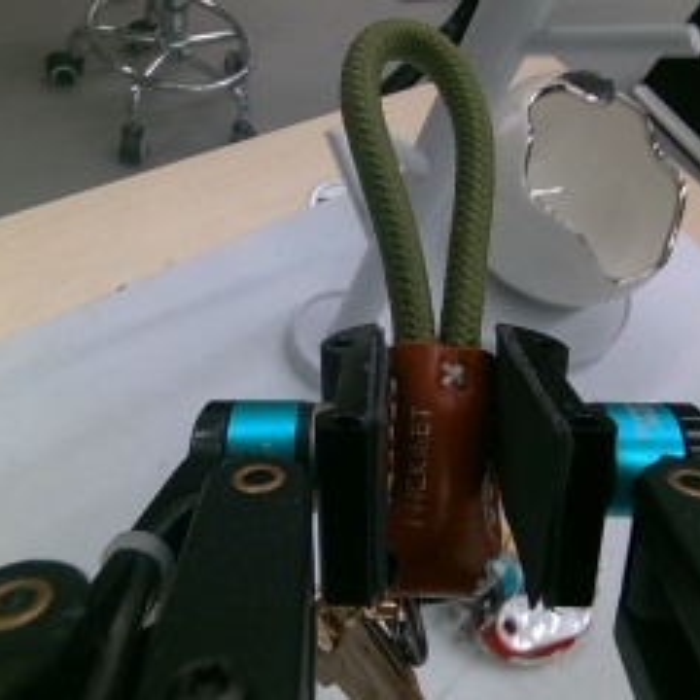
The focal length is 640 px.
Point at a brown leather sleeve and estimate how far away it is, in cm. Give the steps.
Pixel: (441, 488)
Opposite edges: (443, 348), (443, 596)
Size in pixels = 596 - 348 = 248 px
True size ~ 3.6 cm
Depth = focal length * true size / size in pixels = 640 * 3.6 / 248 = 9.3 cm
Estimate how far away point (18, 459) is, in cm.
26.1
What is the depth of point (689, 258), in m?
0.487
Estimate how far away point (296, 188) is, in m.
0.422
